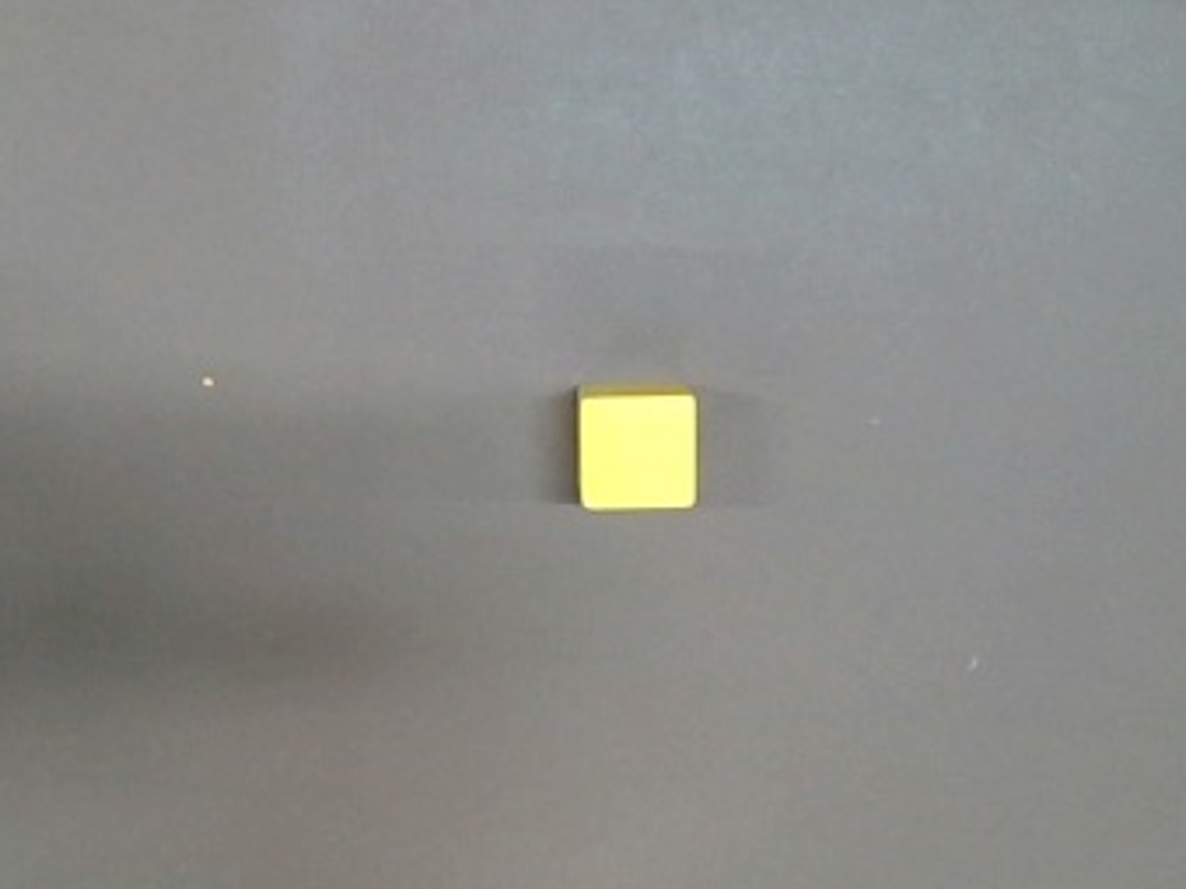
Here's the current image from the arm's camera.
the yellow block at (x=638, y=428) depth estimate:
58.9 centimetres
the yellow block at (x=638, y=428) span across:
5.0 centimetres
